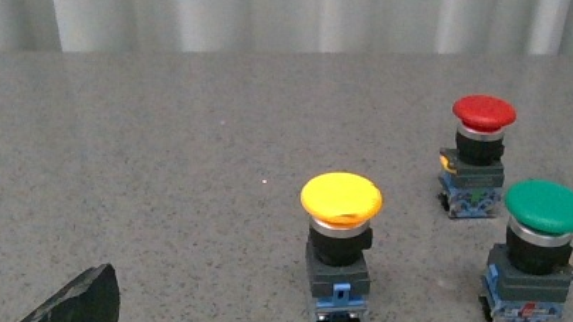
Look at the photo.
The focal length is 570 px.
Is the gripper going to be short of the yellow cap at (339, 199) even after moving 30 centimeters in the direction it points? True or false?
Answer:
false
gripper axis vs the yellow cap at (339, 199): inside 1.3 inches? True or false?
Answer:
false
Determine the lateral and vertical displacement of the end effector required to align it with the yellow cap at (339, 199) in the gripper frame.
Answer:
right by 1.5 centimeters; down by 8.2 centimeters
